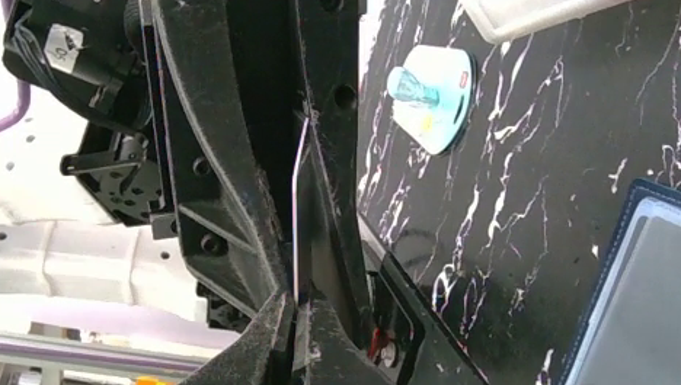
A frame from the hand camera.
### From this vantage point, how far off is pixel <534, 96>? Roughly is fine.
The depth of pixel <534, 96> is 37 cm.

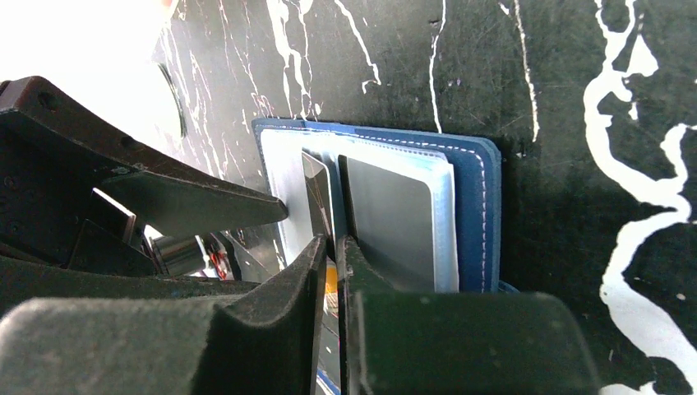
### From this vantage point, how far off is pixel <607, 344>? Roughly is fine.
The depth of pixel <607, 344> is 9 cm.

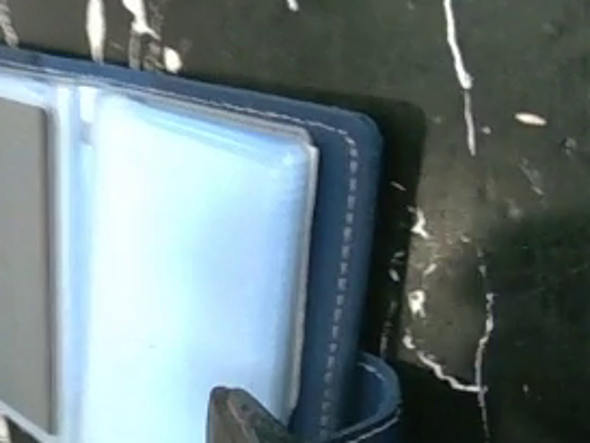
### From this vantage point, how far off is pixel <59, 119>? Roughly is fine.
The depth of pixel <59, 119> is 21 cm.

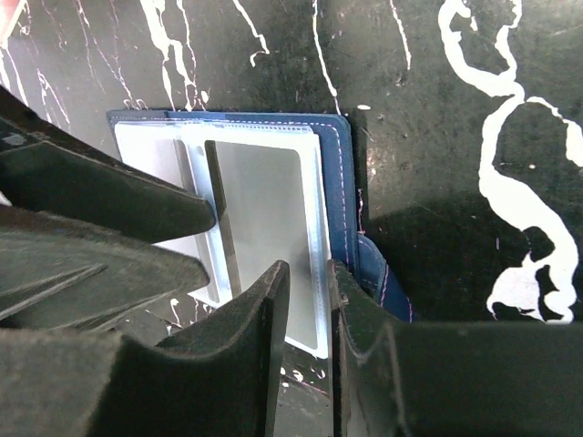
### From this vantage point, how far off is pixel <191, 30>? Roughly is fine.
The depth of pixel <191, 30> is 16 cm.

